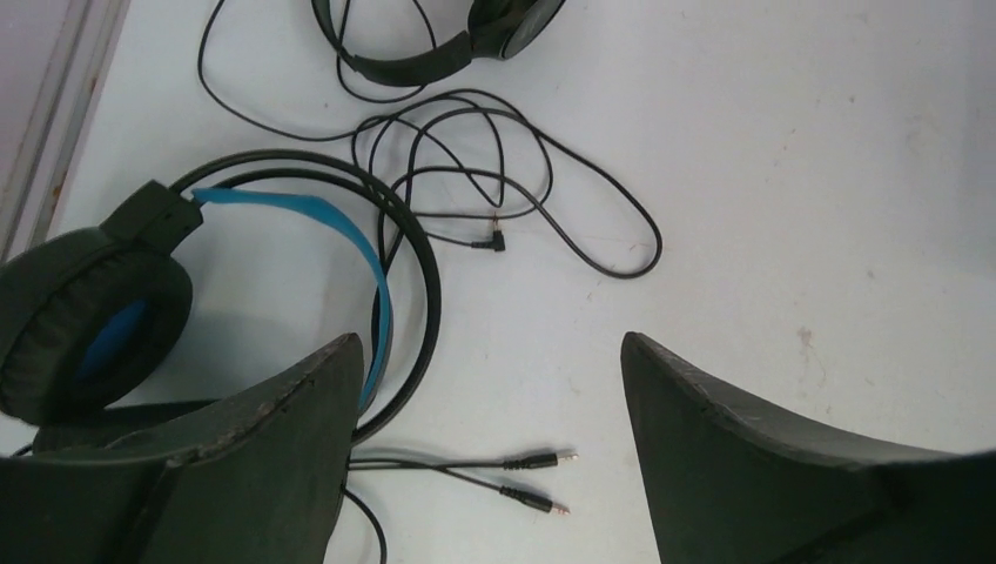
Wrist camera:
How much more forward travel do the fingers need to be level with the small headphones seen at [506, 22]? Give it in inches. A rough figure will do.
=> approximately 9 inches
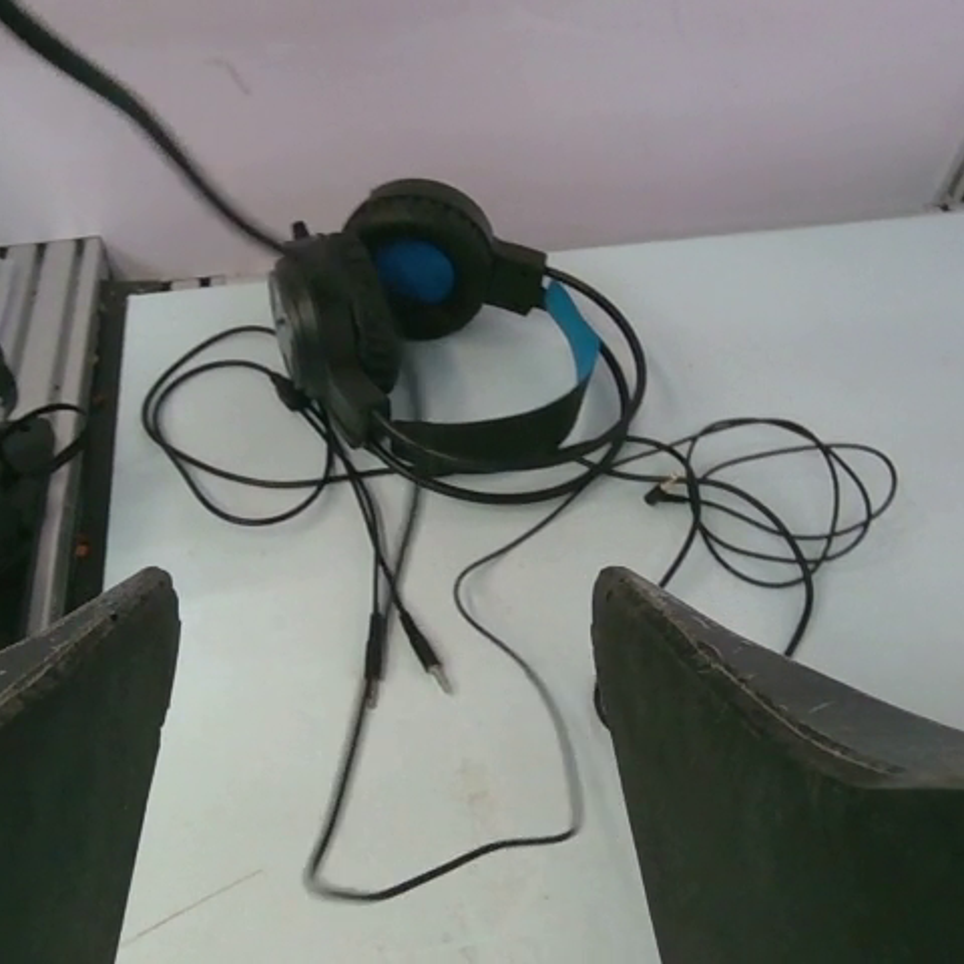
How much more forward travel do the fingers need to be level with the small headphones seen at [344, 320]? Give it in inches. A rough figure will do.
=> approximately 11 inches
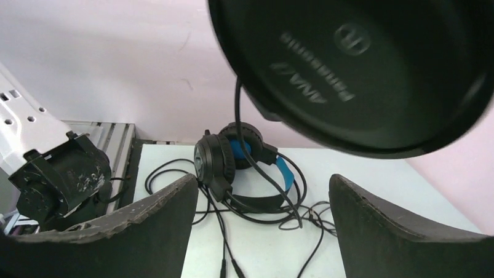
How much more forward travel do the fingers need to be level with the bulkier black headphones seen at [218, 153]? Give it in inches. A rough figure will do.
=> approximately 8 inches
